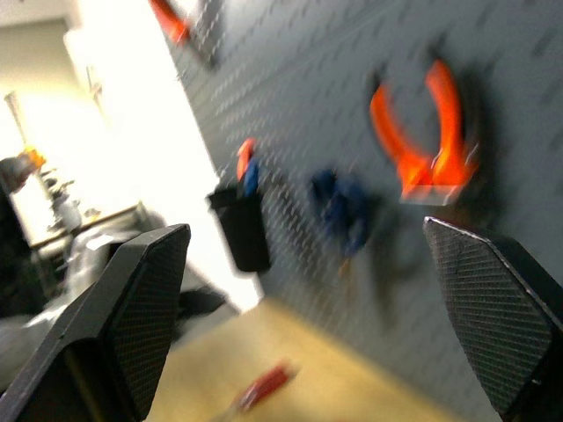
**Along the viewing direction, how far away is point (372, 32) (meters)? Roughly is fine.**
0.27 m

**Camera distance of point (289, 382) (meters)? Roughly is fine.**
0.51 m

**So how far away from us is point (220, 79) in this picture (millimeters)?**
535 mm

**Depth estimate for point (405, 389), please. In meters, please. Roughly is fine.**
0.42 m

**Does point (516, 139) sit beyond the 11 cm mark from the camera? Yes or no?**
yes

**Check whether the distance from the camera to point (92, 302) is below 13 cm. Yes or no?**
yes

